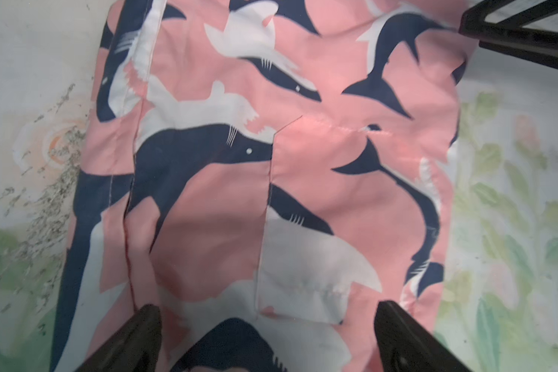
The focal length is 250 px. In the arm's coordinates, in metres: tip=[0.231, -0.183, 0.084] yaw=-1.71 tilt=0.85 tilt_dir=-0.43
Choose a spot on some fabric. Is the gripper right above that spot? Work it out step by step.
Fabric: at (266, 192)
Spot straight below the gripper: (246, 287)
Offset right in the image ≈ 0.011 m
Offset up in the image ≈ 0.049 m
Image right, in the arm's axes = (cos(yaw), sin(yaw)) = (cos(-1.71), sin(-1.71)) = (-0.139, -0.990)
Image up, in the arm's axes = (-sin(yaw), cos(yaw)) = (0.990, -0.139)
Move = offset right × image right + offset up × image up = 0.011 × (-0.139, -0.990) + 0.049 × (0.990, -0.139) = (0.047, -0.018) m
Goal = tip + move = (0.231, -0.183) + (0.047, -0.018) = (0.278, -0.201) m
Distance to move = √(0.047² + (-0.018)²) = 0.050 m
Lined up (within 0.02 m)? 0.050 ≥ 0.02, so no
